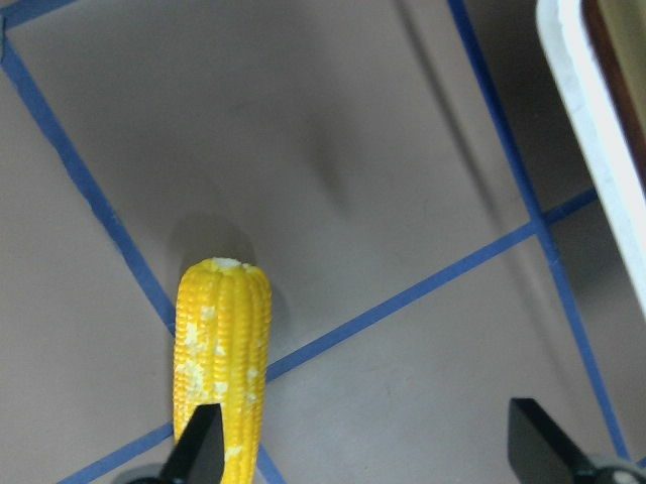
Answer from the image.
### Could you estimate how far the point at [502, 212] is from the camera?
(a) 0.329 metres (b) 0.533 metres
(a) 0.329 metres

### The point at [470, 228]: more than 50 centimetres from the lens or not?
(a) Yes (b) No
(b) No

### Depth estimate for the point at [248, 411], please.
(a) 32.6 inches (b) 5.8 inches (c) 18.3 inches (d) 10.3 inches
(d) 10.3 inches

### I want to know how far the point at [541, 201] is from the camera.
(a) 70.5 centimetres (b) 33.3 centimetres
(b) 33.3 centimetres

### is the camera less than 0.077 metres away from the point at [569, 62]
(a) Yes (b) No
(b) No

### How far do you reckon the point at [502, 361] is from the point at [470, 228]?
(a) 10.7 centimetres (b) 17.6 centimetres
(a) 10.7 centimetres

